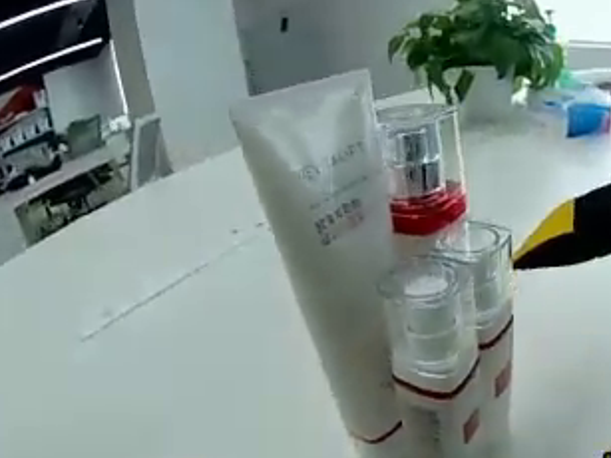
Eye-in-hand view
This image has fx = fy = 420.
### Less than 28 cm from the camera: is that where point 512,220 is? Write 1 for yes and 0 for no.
0

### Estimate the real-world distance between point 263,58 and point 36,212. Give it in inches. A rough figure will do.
101 in.

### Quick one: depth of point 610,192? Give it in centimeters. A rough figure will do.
15 cm.

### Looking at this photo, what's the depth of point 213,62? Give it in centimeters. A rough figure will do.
280 cm.

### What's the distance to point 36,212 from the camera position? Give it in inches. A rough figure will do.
138 in.

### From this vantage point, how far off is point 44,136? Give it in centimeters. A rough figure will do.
447 cm.

